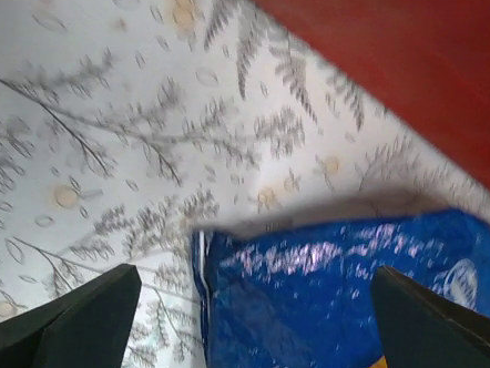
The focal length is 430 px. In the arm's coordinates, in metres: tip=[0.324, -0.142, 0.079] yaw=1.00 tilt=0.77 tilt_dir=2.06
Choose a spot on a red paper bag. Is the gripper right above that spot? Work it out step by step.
Red paper bag: pixel (487, 44)
Where the gripper would land: (193, 228)
Error right in the image ≈ 0.074 m
Error up in the image ≈ 0.077 m
Image right, in the arm's axes = (cos(yaw), sin(yaw)) = (cos(1.00), sin(1.00)) = (0.540, 0.841)
Image up, in the arm's axes = (-sin(yaw), cos(yaw)) = (-0.841, 0.540)
Move = error right * image right + error up * image up = 0.074 * (0.540, 0.841) + 0.077 * (-0.841, 0.540) = (-0.025, 0.104) m
New position = tip + move = (0.324, -0.142) + (-0.025, 0.104) = (0.299, -0.038) m
Distance to move = sqrt((-0.025)^2 + 0.104^2) = 0.107 m
Lined up (within 0.02 m)? 0.107 >= 0.02, so no
